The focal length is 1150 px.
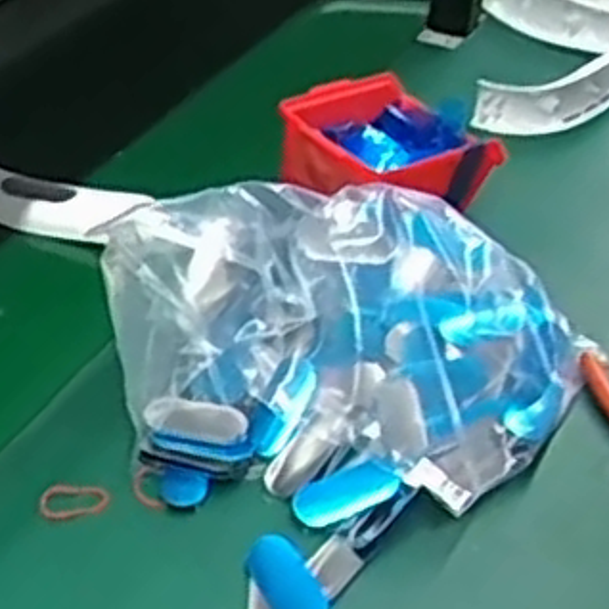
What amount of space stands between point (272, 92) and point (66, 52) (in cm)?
36.5

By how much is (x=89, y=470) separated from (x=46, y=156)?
1.334 meters

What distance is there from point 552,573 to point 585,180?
408mm

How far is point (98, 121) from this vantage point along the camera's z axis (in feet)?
5.828

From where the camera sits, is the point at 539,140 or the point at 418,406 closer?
the point at 418,406

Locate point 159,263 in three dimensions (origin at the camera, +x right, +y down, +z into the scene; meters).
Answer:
(-0.084, -0.024, 0.669)

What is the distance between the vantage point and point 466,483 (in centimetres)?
60.8

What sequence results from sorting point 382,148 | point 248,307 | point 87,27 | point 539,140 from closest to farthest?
point 248,307 → point 382,148 → point 539,140 → point 87,27

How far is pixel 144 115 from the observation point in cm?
172.6

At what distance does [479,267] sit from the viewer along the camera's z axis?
66.1cm

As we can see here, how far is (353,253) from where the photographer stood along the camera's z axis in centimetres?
62.6

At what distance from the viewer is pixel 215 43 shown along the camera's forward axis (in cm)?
154.3

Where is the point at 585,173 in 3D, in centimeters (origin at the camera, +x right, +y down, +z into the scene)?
(22.4, -10.5, 93.3)

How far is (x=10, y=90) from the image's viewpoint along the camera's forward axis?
5.957 ft

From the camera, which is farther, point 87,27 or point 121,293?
point 87,27

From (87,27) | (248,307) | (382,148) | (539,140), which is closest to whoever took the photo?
(248,307)

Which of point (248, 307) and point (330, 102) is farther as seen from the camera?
point (330, 102)

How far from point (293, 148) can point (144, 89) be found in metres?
0.882

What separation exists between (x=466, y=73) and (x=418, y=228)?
60.7 centimetres

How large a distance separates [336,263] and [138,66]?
1.105 meters

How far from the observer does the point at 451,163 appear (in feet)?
2.644

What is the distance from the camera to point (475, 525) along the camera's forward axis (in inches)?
24.46

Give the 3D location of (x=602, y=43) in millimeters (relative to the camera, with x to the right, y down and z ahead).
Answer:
(285, -251, 1121)
